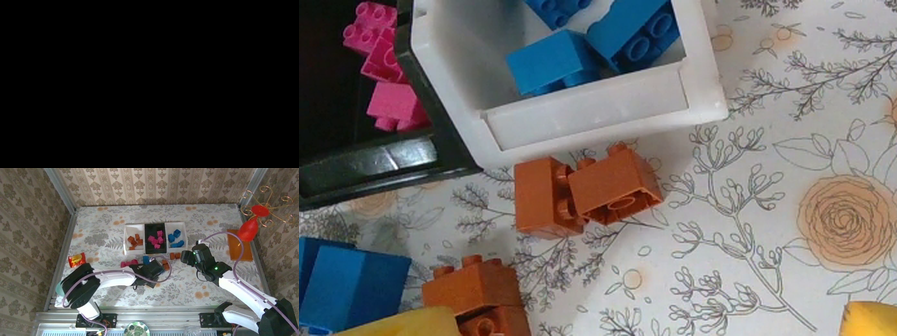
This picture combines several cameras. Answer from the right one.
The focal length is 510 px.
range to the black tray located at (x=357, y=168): 25.5 cm.
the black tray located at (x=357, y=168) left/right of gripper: Left.
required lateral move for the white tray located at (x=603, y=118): Left.
